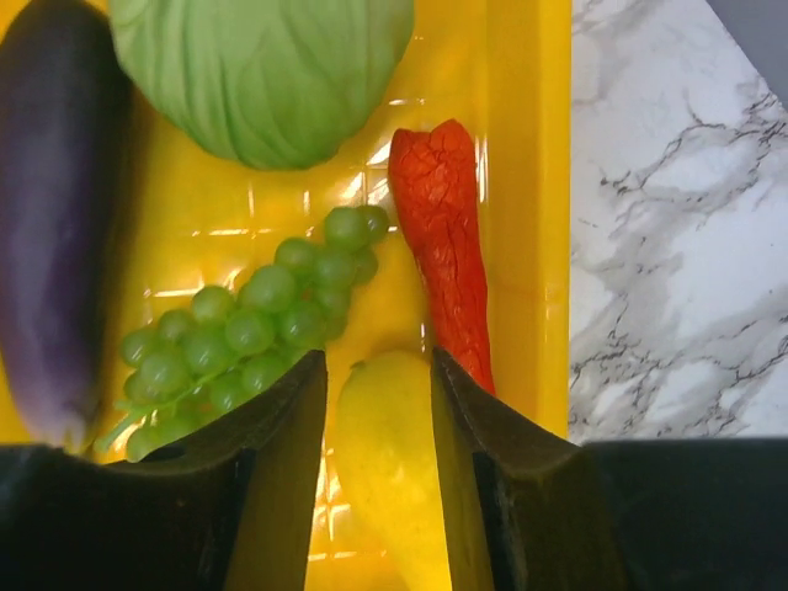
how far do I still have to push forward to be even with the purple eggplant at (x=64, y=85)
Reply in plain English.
Looks like 3.5 inches.
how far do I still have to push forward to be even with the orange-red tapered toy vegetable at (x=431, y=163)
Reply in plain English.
Looks like 3.1 inches.
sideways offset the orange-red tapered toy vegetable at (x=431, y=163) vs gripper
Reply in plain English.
Around 0.8 inches right.
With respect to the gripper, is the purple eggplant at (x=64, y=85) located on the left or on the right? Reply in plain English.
left
